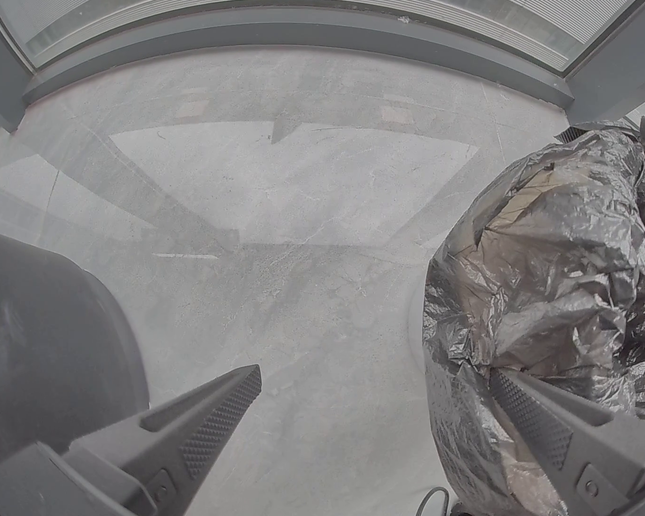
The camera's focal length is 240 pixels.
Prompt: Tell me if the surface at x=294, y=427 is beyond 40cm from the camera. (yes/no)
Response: No.

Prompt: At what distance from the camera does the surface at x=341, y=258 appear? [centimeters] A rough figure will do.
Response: 29cm.

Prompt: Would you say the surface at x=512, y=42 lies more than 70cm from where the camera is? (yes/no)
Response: No.

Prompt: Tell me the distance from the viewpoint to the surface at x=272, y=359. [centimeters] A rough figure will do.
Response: 27cm.

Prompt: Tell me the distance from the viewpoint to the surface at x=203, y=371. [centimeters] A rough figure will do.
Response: 27cm.

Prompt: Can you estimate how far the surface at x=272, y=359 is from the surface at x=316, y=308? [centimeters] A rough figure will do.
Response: 8cm.

